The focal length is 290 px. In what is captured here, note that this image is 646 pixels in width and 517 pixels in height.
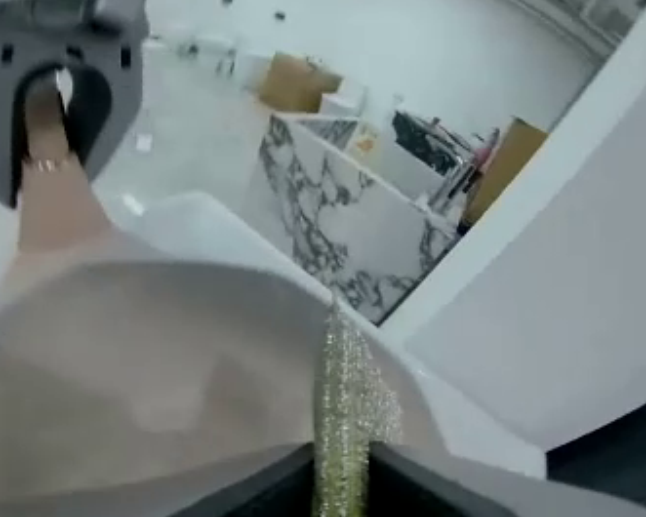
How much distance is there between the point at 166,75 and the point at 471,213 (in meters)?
4.254

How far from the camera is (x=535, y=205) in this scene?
210 millimetres

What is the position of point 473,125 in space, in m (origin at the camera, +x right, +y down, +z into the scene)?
(1.740, -1.620, 3.172)

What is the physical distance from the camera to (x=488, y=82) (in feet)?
9.502

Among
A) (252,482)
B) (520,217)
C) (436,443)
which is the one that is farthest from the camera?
(520,217)

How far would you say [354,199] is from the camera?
0.603m

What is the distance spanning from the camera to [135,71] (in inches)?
6.51

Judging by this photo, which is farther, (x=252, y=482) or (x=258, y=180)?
(x=258, y=180)

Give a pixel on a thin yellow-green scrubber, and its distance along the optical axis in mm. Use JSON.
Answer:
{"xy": [342, 449], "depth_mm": 86}

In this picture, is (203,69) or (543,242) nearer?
(543,242)

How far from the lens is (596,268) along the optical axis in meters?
0.182

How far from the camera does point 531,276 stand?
8.37 inches

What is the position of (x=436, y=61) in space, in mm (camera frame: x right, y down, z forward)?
(1281, -2370, 3094)

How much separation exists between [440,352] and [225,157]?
8.748 ft

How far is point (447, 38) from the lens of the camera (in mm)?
2916

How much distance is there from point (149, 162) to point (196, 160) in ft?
1.233

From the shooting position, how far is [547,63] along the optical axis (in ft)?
8.135

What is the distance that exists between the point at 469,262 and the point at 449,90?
147.48 inches
